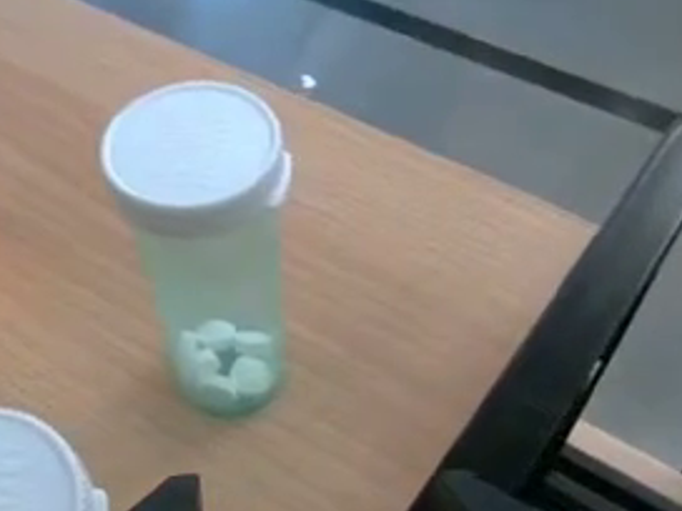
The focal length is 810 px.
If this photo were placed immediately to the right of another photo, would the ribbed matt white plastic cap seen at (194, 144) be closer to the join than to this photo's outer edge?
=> yes
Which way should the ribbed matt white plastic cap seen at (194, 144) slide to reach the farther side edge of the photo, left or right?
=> right
